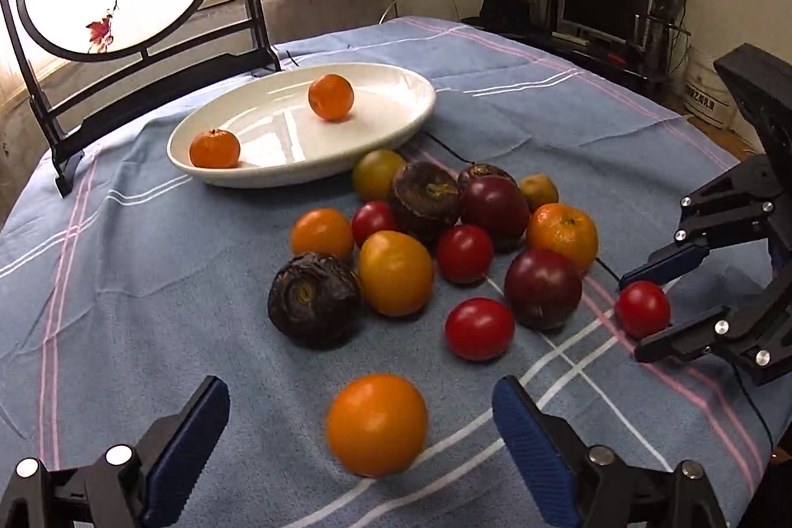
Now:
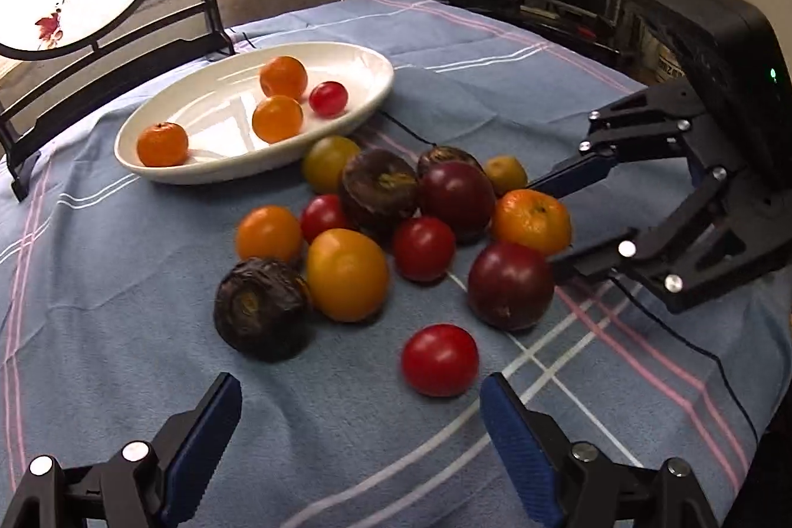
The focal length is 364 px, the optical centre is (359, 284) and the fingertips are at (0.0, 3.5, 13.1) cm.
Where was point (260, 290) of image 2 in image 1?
[316, 281]
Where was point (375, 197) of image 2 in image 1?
[422, 204]
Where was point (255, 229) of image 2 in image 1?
[309, 228]
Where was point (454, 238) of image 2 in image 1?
[492, 245]
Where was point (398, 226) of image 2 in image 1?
[442, 233]
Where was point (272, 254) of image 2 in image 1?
[325, 251]
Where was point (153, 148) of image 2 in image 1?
[206, 152]
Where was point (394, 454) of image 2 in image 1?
[433, 437]
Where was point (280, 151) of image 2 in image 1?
[329, 162]
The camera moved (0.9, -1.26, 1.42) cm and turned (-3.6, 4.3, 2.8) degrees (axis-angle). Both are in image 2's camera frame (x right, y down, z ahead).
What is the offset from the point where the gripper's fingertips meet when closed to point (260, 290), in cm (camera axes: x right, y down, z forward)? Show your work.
Same point in image 1: (316, 281)
Lens distortion: small
Without the rotation = (316, 281) rotated by (3.6, -4.3, -2.8) degrees = (287, 261)
Parallax in y = 261 - 290 = -29 px
Pixels from centre = 261 - 284 = -23 px
Depth = (focal length · move down - pixels from centre · move ahead) / parallax = (364 · (-1.26) - (-23) · 1.42) / (-29) = (-458.64 - (-32.66)) / (-29) = -425.98 / (-29) = 14.7 cm
Right of the camera = (x - centre x) · depth / focal length = (260 - 359) · 14.7 / 364 = -4.0 cm
Down from the camera = (y - centre y) · depth / focal length = (290 - 284) · 14.7 / 364 = 0.2 cm
From the fingertips = (right, down, depth) - fingertips = (-4.0, 0.2, 14.7) - (0.0, 3.5, 13.1) = (-4.0, -3.3, 1.6) cm
Would the fingertips close on that exact spot? no
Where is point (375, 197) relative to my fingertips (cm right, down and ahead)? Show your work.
Same point in image 1: (422, 204)
Lens distortion: small
Without the rotation = (422, 204) rotated by (3.6, -4.3, -2.8) degrees = (390, 178)
Parallax in y = 178 - 197 = -19 px
Pixels from centre = 178 - 284 = -106 px
Depth = (focal length · move down - pixels from centre · move ahead) / parallax = (364 · (-1.26) - (-106) · 1.42) / (-19) = (-458.64 - (-150.52)) / (-19) = -308.12 / (-19) = 16.2 cm
Right of the camera = (x - centre x) · depth / focal length = (375 - 359) · 16.2 / 364 = 0.7 cm
Down from the camera = (y - centre y) · depth / focal length = (197 - 284) · 16.2 / 364 = -3.9 cm
From the fingertips = (right, down, depth) - fingertips = (0.7, -3.9, 16.2) - (0.0, 3.5, 13.1) = (0.7, -7.4, 3.1) cm
Would the fingertips close on that exact spot? no
